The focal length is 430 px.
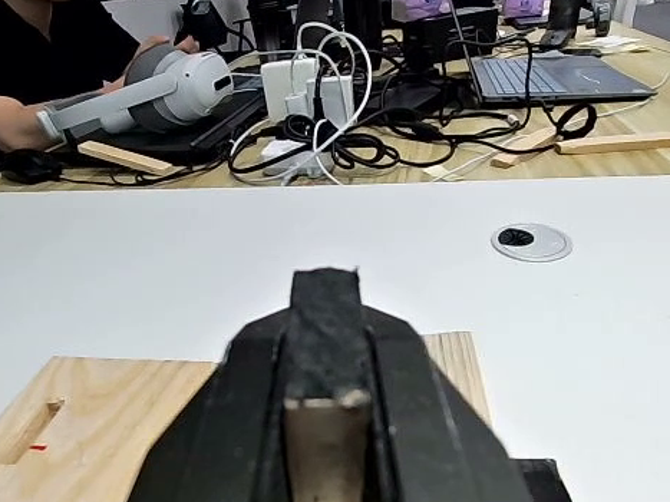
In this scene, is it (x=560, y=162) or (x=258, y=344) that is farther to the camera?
(x=560, y=162)

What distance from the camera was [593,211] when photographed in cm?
38.1

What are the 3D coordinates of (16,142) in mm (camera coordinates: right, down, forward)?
(-547, -185, 755)

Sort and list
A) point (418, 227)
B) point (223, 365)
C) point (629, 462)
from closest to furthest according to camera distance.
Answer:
point (223, 365) < point (629, 462) < point (418, 227)

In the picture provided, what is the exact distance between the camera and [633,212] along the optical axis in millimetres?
372

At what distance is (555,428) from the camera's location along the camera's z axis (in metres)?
0.20

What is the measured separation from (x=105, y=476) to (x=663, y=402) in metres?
0.26

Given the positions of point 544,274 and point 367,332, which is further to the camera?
point 544,274

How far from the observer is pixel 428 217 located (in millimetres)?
403

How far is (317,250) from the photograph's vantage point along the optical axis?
372mm

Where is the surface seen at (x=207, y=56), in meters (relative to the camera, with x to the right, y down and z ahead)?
(-0.191, -0.288, 0.675)

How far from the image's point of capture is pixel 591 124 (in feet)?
1.74

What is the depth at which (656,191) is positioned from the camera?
40.1cm

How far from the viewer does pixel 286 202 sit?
460 millimetres

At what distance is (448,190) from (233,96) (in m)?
0.56

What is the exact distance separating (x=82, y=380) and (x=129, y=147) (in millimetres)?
483

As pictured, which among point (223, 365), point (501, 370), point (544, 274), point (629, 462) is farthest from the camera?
point (544, 274)

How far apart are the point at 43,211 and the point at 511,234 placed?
503 mm

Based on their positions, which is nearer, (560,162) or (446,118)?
(560,162)

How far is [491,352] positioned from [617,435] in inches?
2.80

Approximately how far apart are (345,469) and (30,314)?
1.156 feet

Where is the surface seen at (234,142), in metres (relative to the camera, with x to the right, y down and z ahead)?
(-0.147, -0.156, 0.647)

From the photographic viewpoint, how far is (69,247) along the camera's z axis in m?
0.42
